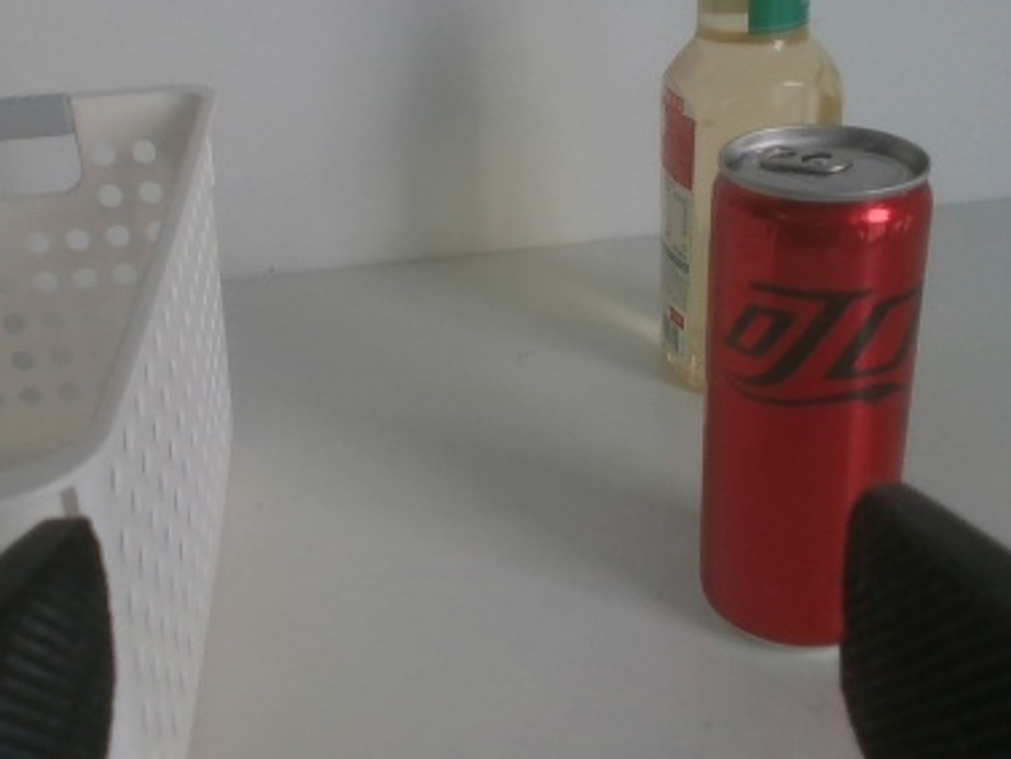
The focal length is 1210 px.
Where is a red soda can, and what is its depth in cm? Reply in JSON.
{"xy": [819, 205], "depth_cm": 29.6}
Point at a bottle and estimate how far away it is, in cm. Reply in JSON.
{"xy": [754, 79], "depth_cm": 45.1}
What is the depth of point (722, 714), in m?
0.337
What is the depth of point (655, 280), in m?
0.602
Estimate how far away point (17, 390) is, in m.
0.480
